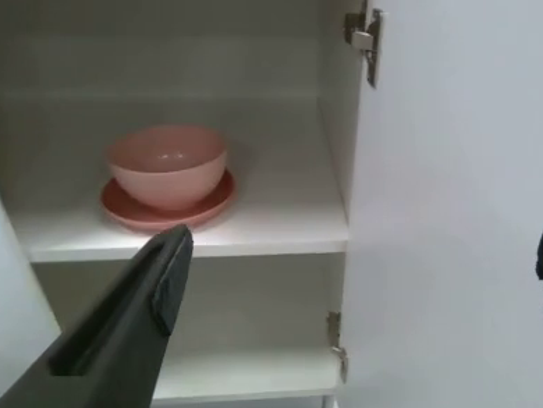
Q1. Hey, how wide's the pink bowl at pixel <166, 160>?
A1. approximately 12.3 cm

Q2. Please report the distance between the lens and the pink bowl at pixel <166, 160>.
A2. approximately 59.0 cm

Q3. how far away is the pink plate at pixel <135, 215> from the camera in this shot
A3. approximately 52.4 cm

